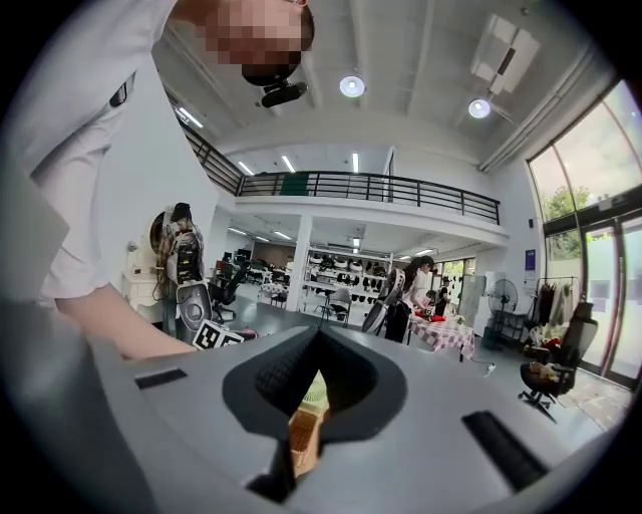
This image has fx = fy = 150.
(1) What's the depth to point (283, 291)? In metres, please. No need to be exact.
Solution: 3.7
(2) dist point (295, 297) to point (283, 291)? In metres, please. No need to be exact.
Solution: 0.4
(3) how far is it point (298, 144) to point (362, 131)
In metres, please. No need to be exact.
Solution: 2.1
